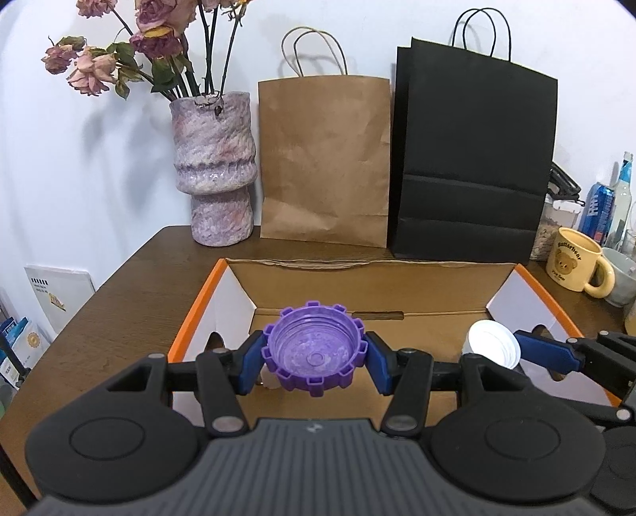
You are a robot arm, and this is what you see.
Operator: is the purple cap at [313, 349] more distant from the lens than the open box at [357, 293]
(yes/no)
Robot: no
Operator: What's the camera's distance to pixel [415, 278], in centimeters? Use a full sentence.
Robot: Measured from the camera, pixel [415, 278] is 30.0 centimeters away.
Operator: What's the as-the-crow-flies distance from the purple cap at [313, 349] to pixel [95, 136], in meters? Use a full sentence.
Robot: The distance separating the purple cap at [313, 349] and pixel [95, 136] is roughly 0.681 meters.
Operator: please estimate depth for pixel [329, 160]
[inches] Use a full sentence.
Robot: Looking through the camera, pixel [329, 160] is about 16.9 inches away.
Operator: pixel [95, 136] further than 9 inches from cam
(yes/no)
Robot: yes
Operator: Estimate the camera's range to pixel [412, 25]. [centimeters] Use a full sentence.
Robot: The camera is separated from pixel [412, 25] by 35.3 centimeters.
